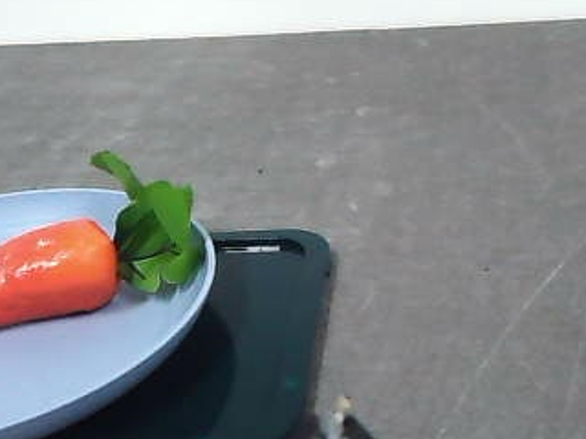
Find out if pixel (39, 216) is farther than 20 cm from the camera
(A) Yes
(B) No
A

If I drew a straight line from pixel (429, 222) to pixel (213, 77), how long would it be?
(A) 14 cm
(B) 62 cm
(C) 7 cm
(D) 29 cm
D

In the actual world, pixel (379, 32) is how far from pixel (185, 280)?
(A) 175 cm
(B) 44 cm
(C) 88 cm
B

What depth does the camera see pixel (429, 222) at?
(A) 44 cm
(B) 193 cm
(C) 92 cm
A

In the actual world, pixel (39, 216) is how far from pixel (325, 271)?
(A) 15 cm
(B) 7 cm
A

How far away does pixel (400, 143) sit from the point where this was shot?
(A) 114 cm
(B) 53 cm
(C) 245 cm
B

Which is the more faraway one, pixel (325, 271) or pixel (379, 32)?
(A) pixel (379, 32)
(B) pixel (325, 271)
A

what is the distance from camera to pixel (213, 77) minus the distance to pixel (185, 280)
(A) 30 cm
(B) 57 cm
A

